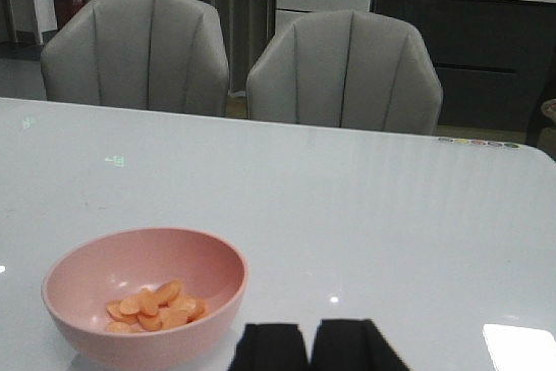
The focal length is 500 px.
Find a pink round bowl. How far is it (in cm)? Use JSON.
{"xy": [75, 326], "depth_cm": 29.8}
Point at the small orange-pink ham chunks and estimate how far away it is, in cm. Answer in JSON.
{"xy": [154, 307], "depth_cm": 39.3}
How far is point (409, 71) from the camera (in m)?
1.246
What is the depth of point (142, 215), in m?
0.562
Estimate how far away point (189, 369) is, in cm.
35.2
